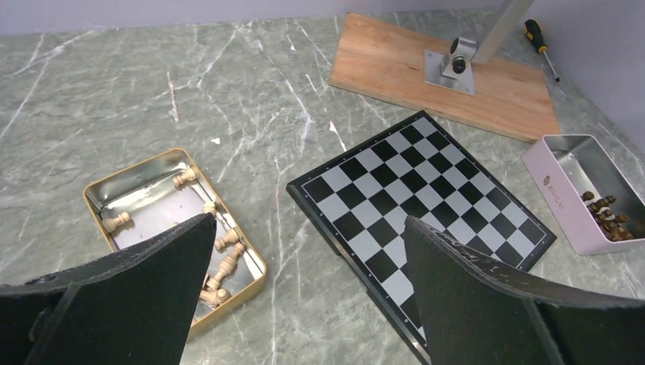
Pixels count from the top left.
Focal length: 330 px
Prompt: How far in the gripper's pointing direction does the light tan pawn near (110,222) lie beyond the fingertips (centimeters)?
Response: Along the tool axis, the light tan pawn near (110,222) sits beyond the tool tip by 11.4 centimeters.

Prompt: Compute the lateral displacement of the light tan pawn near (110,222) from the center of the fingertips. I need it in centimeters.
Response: The left/right gap between the gripper fingers and the light tan pawn near (110,222) measures 23.0 centimeters to the left.

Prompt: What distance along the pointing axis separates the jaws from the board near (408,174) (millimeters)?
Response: Ignoring sideways offset, the board near (408,174) is ahead of the fingertips along the gripper's axis by 235 millimeters.

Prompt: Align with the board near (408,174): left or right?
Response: The board near (408,174) is positioned to the gripper's right.

